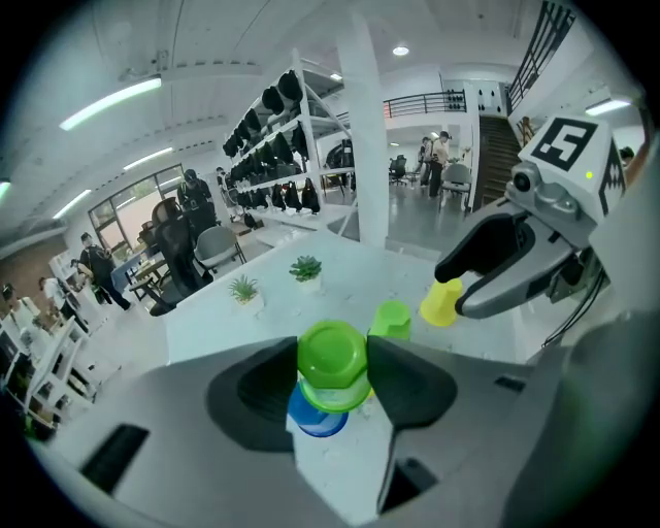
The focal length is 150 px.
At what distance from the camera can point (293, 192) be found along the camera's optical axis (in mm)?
1217

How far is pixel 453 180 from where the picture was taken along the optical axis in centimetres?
177.9

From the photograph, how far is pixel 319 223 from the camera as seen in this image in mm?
1265

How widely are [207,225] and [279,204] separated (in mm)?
1317

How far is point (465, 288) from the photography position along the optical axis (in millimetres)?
294

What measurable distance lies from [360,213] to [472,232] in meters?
1.465

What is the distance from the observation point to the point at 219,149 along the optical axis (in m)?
3.458

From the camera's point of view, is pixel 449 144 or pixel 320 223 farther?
pixel 449 144

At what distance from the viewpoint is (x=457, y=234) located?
1.673 m

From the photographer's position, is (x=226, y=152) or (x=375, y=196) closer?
(x=375, y=196)

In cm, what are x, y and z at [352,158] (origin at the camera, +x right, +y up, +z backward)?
(19.3, 95.5, -126.1)

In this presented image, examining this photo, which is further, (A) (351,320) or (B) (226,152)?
(B) (226,152)

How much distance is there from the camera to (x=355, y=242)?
1.844 ft

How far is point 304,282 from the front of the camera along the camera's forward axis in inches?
13.30

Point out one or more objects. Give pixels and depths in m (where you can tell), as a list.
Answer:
- blue cup [312, 419]
- upside-down green cup [333, 357]: 0.087 m

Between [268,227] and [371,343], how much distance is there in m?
3.562

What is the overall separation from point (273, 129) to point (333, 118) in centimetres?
62.9

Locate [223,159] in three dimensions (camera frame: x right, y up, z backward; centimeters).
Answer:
(-330.6, 317.1, -368.3)
